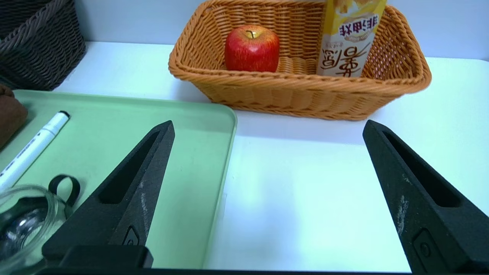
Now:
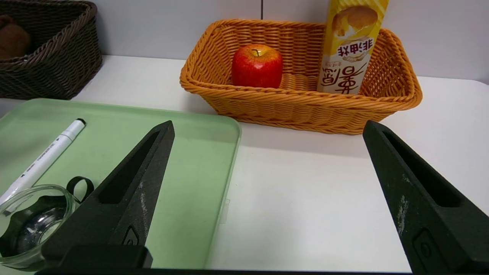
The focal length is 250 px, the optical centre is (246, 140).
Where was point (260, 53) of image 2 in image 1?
[255, 35]
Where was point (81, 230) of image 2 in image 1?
on the gripper
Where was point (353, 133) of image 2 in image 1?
[355, 119]
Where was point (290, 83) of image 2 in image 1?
[287, 67]
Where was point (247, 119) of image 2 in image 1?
[242, 107]
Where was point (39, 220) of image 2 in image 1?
[21, 223]
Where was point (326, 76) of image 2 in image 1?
[327, 58]
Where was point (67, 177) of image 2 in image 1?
[49, 176]
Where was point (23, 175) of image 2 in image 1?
[2, 174]
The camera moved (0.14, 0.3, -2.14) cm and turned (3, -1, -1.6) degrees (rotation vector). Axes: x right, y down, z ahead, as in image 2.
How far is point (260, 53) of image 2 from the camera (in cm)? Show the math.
Match in image 1: (255, 35)
Lens distortion: small
Without the rotation = (255, 35) rotated by (-3, 1, 1.6) degrees = (262, 50)
Shift in y = 50 - 53 = -3 px, too small to triangulate
Depth ~ 36.3 cm
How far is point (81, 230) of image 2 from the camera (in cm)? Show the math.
Match in image 1: it moves with the camera, so can't triangulate
Depth ~ 6.8 cm
